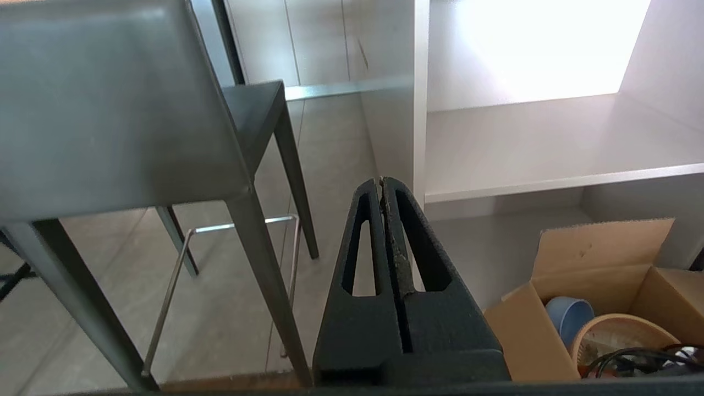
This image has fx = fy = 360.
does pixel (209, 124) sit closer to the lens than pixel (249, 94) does Yes
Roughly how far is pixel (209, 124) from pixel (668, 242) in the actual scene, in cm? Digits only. 94.1
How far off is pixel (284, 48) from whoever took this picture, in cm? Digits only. 211.1
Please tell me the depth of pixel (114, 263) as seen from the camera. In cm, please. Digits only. 121.0
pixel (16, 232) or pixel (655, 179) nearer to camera pixel (16, 232)
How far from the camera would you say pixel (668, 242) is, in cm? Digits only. 76.3
